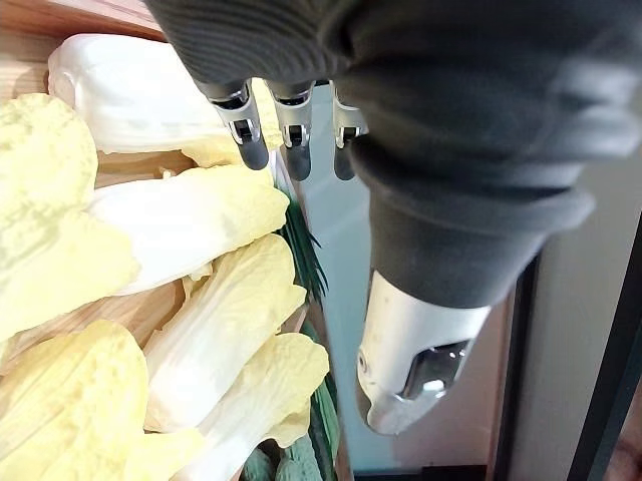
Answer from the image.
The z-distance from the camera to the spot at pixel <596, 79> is 4.4 cm.
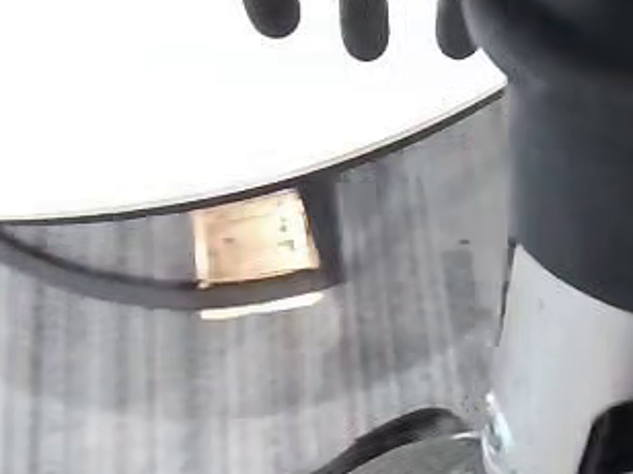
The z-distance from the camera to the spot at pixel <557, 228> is 6.9 cm.
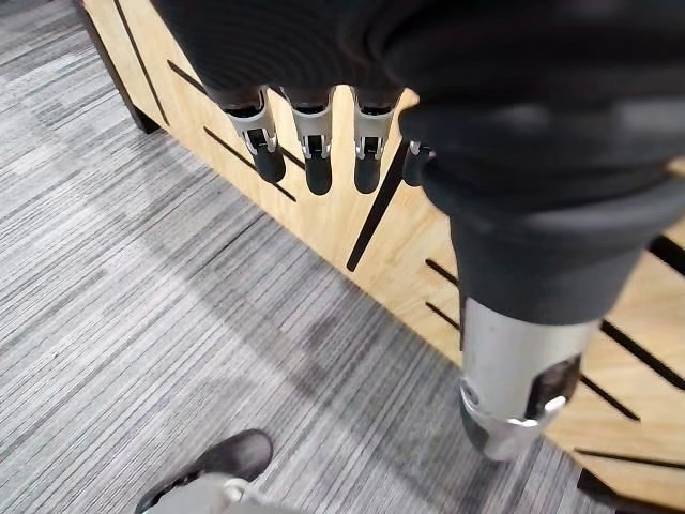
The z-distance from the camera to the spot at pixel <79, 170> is 62.8 cm.
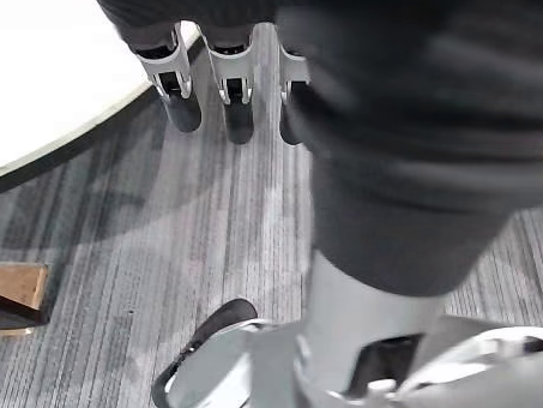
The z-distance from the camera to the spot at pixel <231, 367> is 19.4 cm.
